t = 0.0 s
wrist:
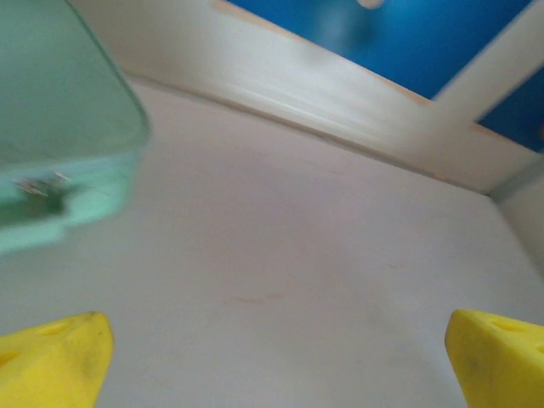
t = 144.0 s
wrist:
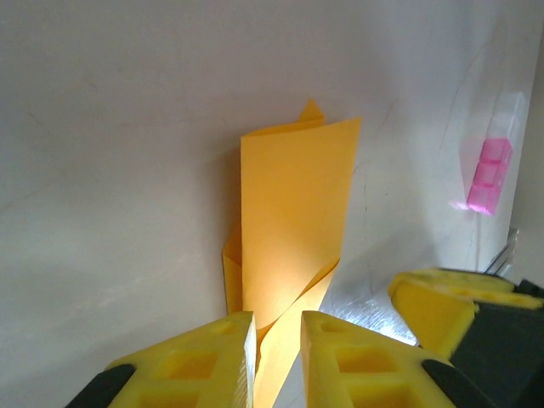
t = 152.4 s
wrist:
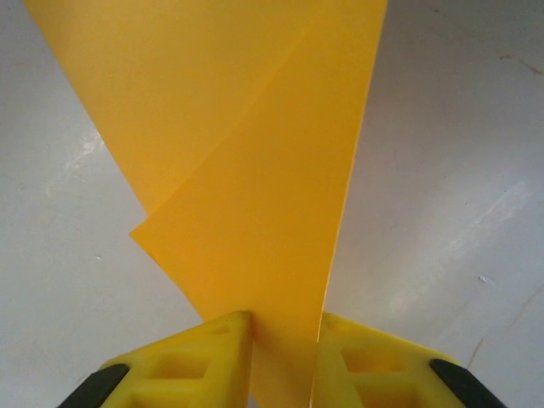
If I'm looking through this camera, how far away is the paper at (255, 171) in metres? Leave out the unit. 0.105
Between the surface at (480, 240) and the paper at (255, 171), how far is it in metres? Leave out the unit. 0.074
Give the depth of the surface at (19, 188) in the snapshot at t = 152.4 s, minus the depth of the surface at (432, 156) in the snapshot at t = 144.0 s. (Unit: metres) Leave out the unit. -0.185
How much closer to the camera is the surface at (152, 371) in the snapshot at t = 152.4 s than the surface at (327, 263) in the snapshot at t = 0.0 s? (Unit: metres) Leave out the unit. 0.352
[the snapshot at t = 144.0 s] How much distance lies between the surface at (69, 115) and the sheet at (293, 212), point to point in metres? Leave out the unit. 0.105
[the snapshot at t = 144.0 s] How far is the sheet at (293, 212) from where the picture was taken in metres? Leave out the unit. 0.171
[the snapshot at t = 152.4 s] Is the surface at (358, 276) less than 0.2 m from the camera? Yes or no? yes
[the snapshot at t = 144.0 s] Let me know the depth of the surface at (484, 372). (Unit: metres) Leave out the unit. 0.144
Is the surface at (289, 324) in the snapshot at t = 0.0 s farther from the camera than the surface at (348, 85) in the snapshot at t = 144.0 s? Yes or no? yes
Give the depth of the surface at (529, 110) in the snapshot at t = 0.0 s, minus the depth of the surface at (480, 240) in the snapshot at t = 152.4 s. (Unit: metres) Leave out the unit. 0.541
